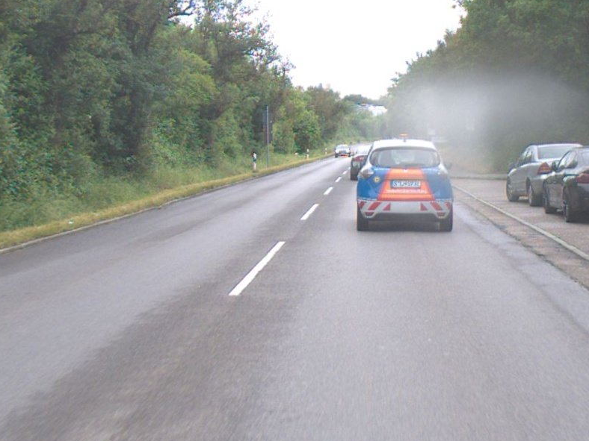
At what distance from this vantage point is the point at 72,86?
1337 inches

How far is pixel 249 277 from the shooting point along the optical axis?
1392cm

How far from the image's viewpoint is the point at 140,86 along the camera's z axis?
42.5m

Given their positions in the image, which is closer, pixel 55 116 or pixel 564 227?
pixel 564 227

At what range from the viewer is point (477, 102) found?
67.1 m

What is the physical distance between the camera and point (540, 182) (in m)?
28.4

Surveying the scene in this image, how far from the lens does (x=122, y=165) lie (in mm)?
43632

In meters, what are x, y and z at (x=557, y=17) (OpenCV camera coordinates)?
(11.30, -8.32, 50.93)

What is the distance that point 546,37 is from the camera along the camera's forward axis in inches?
2007

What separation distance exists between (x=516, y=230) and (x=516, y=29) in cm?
3349

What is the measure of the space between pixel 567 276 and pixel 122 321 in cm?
575

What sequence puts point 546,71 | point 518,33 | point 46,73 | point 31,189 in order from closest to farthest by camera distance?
point 31,189
point 46,73
point 518,33
point 546,71

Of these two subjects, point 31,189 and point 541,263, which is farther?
point 31,189

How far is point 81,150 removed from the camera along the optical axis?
114 feet

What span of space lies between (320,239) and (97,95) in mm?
16496

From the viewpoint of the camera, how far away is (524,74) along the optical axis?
58.9m

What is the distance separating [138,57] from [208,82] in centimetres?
1453

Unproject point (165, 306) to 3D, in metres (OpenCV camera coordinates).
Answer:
(-1.23, 0.78, 11.81)

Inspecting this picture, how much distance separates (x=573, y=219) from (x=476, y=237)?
370 centimetres

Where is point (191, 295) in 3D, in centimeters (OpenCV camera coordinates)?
(-105, 73, 1269)

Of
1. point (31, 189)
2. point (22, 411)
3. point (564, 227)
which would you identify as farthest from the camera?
point (31, 189)

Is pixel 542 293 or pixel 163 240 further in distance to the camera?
pixel 163 240

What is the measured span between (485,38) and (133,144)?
62.7 ft
